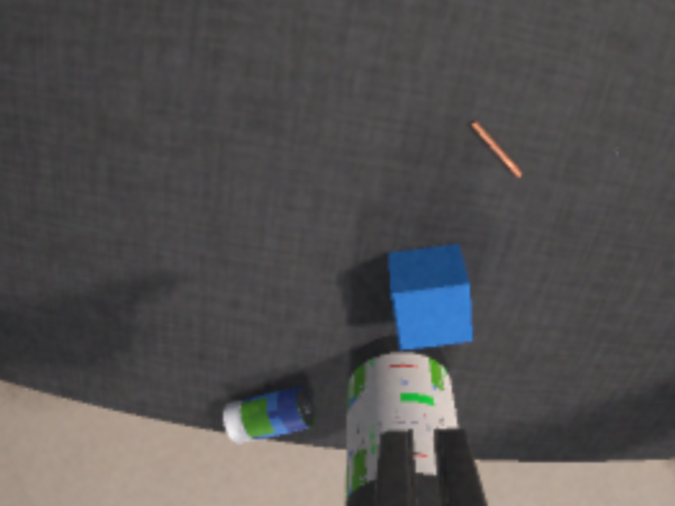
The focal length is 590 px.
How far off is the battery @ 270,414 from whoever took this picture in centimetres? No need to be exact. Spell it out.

thirty-four centimetres

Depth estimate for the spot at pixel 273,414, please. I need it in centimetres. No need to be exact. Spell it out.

thirty-three centimetres

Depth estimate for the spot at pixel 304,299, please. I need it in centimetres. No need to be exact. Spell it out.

thirty-one centimetres

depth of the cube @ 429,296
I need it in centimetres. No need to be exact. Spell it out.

twenty-six centimetres

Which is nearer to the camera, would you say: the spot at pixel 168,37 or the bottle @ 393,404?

the spot at pixel 168,37

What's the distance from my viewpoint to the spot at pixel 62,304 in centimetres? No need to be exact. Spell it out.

thirty-three centimetres

